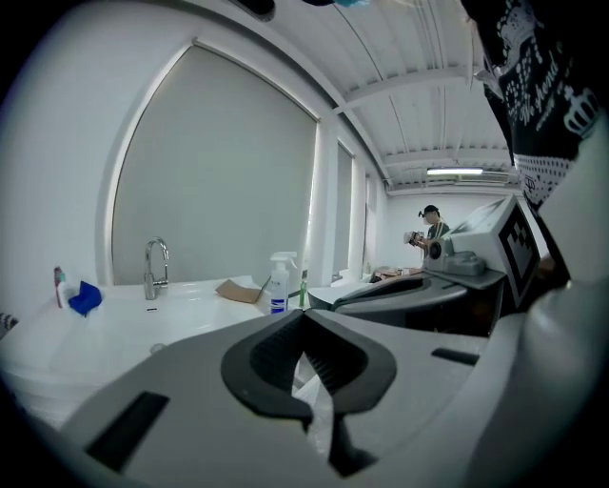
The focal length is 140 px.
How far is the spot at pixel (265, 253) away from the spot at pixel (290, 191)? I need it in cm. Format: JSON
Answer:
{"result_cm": 61}
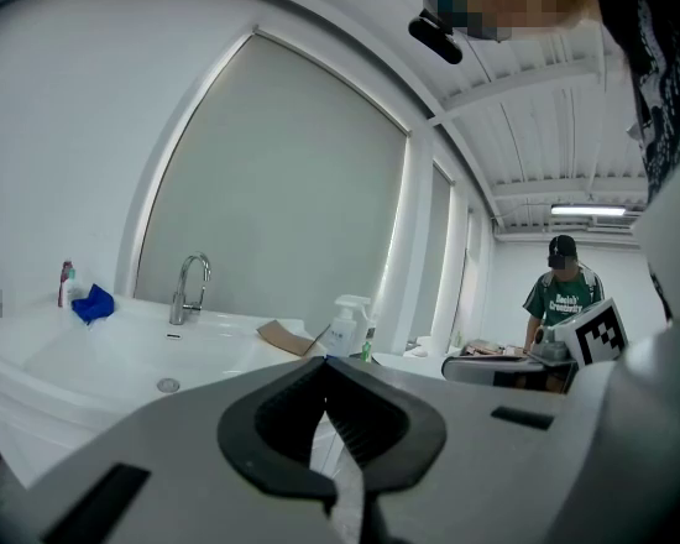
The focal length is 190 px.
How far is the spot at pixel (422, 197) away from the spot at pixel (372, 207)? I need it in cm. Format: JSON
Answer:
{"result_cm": 50}
